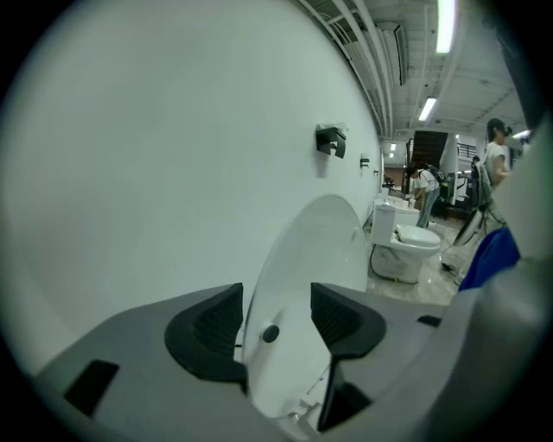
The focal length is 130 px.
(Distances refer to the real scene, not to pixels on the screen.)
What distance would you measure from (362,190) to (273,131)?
4.976 feet

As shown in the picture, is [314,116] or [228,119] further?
[314,116]

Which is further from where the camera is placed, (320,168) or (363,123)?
(363,123)

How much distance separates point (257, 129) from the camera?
35.6 centimetres

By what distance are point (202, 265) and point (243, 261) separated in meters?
0.131

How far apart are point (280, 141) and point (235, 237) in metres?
0.368

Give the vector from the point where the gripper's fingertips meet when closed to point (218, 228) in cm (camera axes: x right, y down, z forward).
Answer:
(-16.4, -3.5, 22.6)

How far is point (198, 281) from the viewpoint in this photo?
0.312 m

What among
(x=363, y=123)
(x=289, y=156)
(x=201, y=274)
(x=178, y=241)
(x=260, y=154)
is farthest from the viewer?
(x=363, y=123)

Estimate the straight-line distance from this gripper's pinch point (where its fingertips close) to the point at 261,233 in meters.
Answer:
0.341

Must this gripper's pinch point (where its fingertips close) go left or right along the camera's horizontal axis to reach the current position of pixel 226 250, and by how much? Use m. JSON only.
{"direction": "left", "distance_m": 0.152}

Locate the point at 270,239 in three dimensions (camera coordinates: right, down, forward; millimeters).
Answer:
(-22, 67, 480)

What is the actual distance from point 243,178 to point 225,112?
191mm

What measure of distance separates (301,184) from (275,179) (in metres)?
0.154

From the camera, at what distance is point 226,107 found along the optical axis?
27.4 centimetres

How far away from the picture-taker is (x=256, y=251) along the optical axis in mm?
443

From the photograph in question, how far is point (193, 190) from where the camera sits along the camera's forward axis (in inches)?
10.80

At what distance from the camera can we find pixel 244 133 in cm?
33.1

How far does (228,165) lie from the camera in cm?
32.1

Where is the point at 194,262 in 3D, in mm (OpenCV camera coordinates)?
(-212, 106, 302)

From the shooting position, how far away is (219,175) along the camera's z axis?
0.310 m

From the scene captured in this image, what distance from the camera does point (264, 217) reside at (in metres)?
0.445

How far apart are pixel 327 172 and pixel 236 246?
25.56 inches

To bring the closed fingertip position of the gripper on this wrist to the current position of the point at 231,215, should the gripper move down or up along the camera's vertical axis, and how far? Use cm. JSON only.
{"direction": "up", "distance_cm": 7.1}

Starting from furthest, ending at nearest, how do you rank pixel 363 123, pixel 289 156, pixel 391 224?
pixel 363 123 → pixel 391 224 → pixel 289 156

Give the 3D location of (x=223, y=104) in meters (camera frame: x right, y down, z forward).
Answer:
(-0.140, -0.313, 0.265)

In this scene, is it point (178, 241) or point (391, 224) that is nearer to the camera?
point (178, 241)
